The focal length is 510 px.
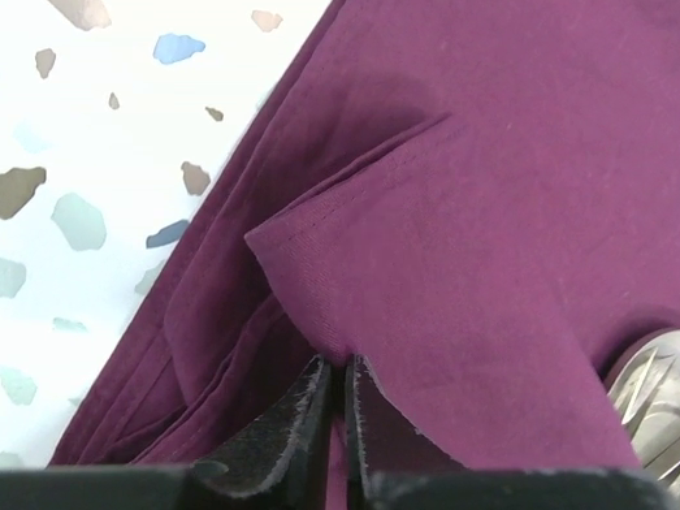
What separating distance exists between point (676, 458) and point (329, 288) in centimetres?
21.2

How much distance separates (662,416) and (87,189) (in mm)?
268

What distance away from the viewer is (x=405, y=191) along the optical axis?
17.7 cm

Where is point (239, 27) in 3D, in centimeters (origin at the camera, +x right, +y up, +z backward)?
(-3.1, 7.1, -16.4)

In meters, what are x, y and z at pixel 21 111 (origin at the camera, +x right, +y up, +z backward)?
(-0.092, 0.042, -0.153)

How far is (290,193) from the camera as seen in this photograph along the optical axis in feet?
0.573

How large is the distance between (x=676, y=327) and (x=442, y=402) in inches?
5.07

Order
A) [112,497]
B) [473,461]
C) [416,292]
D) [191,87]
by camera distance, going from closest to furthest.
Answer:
[112,497] < [191,87] < [416,292] < [473,461]

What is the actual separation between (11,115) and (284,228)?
85 mm

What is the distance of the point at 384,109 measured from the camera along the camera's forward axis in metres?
0.179

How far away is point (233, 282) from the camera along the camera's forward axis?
17.3 centimetres

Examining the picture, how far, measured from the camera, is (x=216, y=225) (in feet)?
0.556

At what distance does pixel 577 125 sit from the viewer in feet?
0.645

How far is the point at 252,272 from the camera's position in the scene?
0.570 feet

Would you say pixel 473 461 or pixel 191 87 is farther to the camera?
pixel 473 461

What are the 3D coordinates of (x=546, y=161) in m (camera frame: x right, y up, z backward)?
(0.081, 0.037, -0.196)

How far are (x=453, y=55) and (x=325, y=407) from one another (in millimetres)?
137

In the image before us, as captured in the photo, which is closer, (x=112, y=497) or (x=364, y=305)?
(x=112, y=497)

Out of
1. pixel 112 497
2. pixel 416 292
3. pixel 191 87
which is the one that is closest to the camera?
pixel 112 497

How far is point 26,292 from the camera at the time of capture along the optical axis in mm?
163

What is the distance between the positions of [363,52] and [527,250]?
0.098m

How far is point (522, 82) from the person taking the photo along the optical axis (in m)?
0.188
